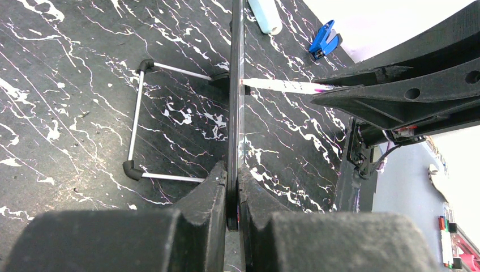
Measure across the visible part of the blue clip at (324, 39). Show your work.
Physical span ≈ 5.7 cm
Opposite edges: (318, 32), (333, 50)
Span in the image = √((333 − 318)² + (50 − 32)²) = 23 px
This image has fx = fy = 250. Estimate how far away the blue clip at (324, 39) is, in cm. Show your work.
Distance = focal length × physical span ÷ span in the image = 250 × 5.7 ÷ 23 = 62.0 cm
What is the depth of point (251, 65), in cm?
44.9
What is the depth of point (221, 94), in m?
0.384
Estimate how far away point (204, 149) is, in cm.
33.7
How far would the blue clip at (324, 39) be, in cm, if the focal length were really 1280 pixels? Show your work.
Distance = focal length × physical span ÷ span in the image = 1280 × 5.7 ÷ 23 = 317.2 cm
